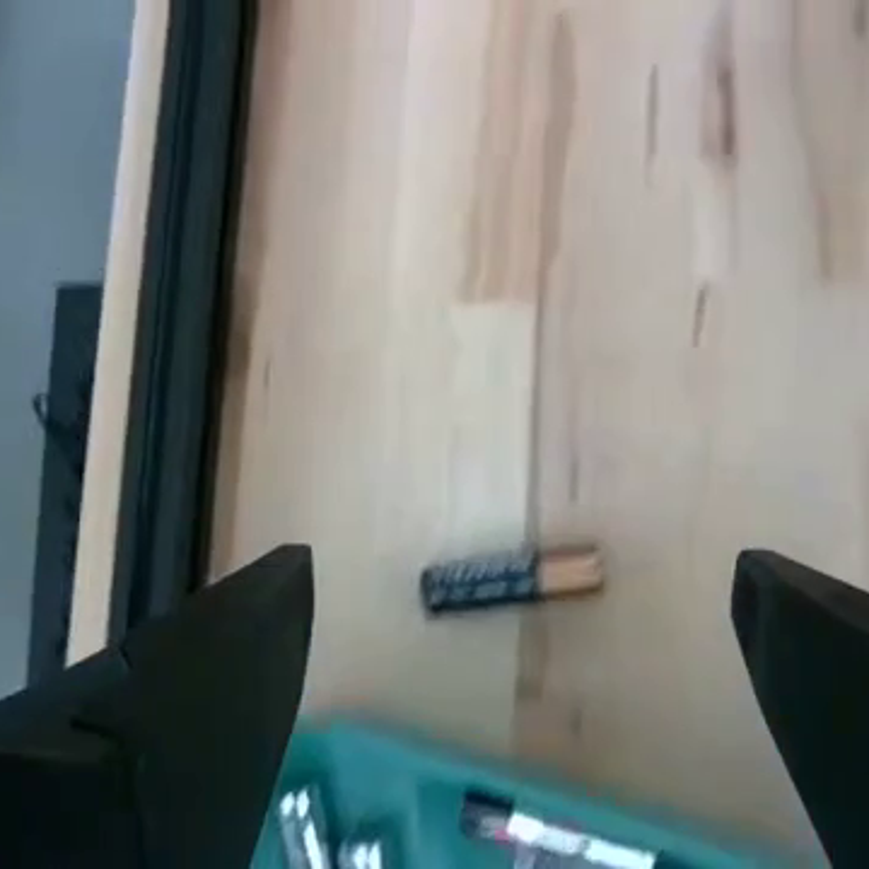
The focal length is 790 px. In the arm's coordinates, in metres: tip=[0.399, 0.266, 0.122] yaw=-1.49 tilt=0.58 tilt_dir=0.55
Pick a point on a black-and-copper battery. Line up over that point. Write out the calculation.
Black-and-copper battery: pixel (529, 575)
Where the gripper would land: (608, 576)
Gap right in the picture ≈ -0.020 m
Gap up in the picture ≈ 0.001 m
Picture right, in the arm's axes = (cos(yaw), sin(yaw)) = (cos(-1.49), sin(-1.49)) = (0.081, -0.997)
Picture up, in the arm's axes = (-sin(yaw), cos(yaw)) = (0.997, 0.081)
Move = gap right * picture right + gap up * picture up = -0.020 * (0.081, -0.997) + 0.001 * (0.997, 0.081) = (-0.001, 0.020) m
Goal = tip + move = (0.399, 0.266) + (-0.001, 0.020) = (0.398, 0.286) m
Length of the move = sqrt((-0.001)^2 + 0.020^2) = 0.02002 m
Already lined up (within 0.02 m)? 0.02002 >= 0.02, so no
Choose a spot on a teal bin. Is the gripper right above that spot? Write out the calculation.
Teal bin: pixel (394, 785)
Where the gripper would land: (608, 576)
Gap right in the picture ≈ -0.059 m
Gap up in the picture ≈ -0.055 m
Picture right, in the arm's axes = (cos(yaw), sin(yaw)) = (cos(-1.49), sin(-1.49)) = (0.081, -0.997)
Picture up, in the arm's axes = (-sin(yaw), cos(yaw)) = (0.997, 0.081)
Move = gap right * picture right + gap up * picture up = -0.059 * (0.081, -0.997) + (-0.055) * (0.997, 0.081) = (-0.060, 0.054) m
Goal = tip + move = (0.399, 0.266) + (-0.060, 0.054) = (0.339, 0.320) m
Length of the move = sqrt((-0.060)^2 + 0.054^2) = 0.081 m
Lined up (within 0.02 m)? 0.081 >= 0.02, so no
